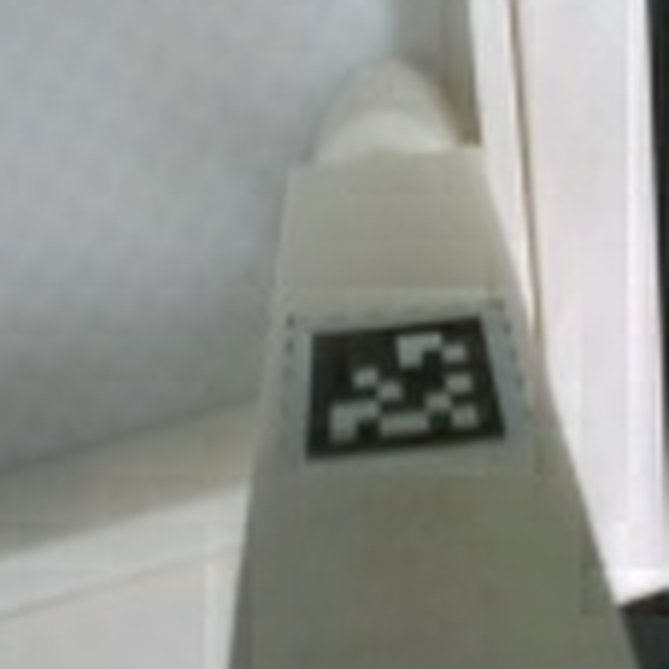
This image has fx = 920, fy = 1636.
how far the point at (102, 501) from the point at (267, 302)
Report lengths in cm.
4.0
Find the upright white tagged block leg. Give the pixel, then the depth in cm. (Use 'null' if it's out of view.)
(413, 654), 6.9 centimetres
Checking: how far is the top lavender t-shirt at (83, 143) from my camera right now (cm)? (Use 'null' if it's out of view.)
null
